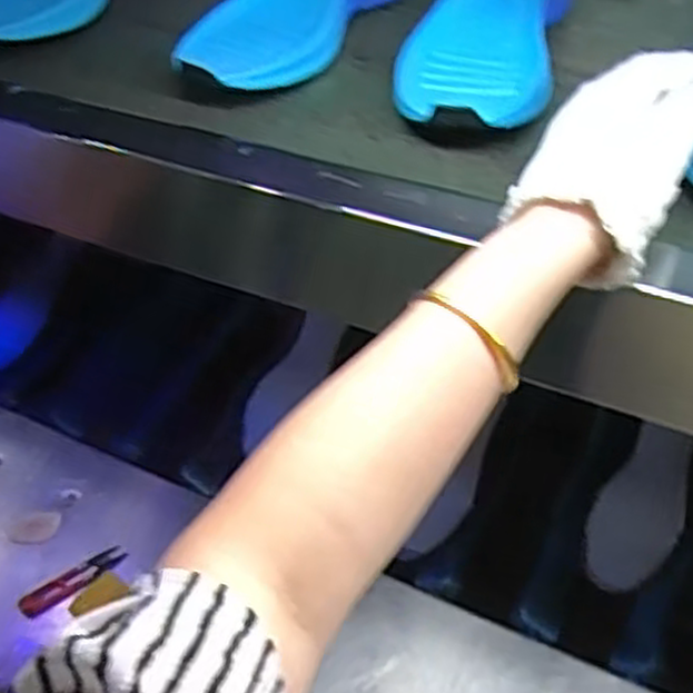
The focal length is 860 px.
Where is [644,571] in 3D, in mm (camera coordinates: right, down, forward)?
(282, 212, 813)

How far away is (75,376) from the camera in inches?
45.03

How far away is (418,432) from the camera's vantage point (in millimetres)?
350

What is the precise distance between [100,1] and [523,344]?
20.09 inches

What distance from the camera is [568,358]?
97.9 centimetres

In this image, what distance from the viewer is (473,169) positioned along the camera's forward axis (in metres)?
0.52

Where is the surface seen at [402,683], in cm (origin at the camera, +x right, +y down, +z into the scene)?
(4.7, 28.4, 73.4)

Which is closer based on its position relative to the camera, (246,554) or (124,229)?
(246,554)

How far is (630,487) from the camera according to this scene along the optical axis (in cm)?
84.6

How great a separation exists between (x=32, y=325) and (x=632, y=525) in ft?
2.56

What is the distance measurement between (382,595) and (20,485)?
0.40 metres

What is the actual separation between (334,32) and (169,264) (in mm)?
593

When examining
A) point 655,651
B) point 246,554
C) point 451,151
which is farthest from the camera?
point 655,651

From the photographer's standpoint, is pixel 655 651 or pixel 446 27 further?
pixel 655 651

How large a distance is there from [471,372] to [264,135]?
10.93 inches

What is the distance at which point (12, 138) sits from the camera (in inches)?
41.62

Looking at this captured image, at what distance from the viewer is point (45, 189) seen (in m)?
1.10

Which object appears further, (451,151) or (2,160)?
(2,160)

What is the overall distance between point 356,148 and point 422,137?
4.3 centimetres

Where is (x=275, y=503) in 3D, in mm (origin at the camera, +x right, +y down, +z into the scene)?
(-26, 58, 322)

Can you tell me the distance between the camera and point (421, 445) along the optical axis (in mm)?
354

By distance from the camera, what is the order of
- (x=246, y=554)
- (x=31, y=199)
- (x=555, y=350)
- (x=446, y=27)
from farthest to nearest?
(x=31, y=199)
(x=555, y=350)
(x=446, y=27)
(x=246, y=554)

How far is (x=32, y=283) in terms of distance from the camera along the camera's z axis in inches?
45.64
